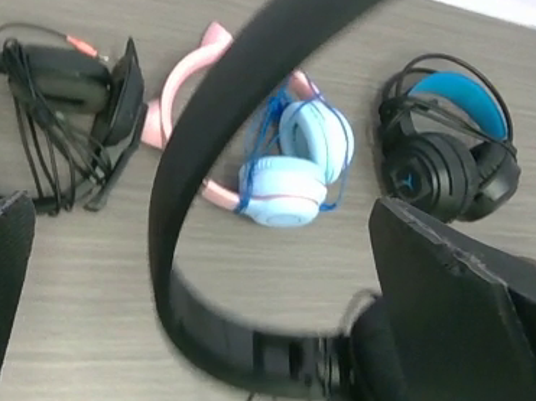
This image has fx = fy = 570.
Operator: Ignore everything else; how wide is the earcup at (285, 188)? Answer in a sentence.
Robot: The real width of the earcup at (285, 188) is roughly 8.5 centimeters.
